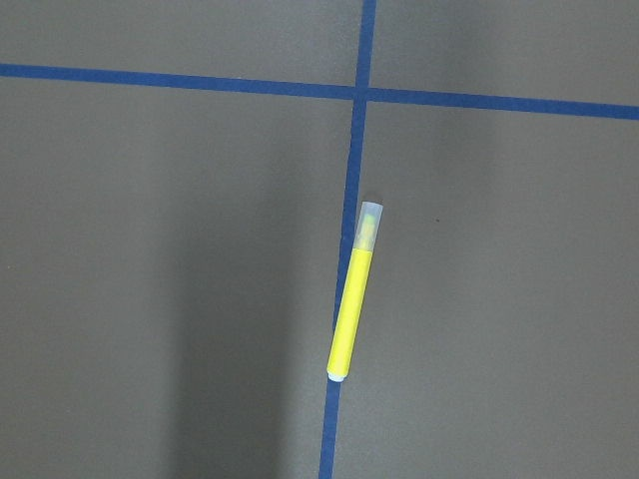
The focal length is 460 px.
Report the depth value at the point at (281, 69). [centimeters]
35.3 cm.
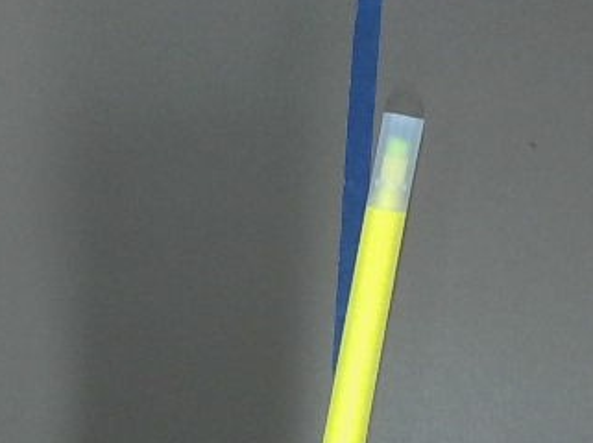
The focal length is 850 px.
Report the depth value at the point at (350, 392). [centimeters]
32.5 cm.
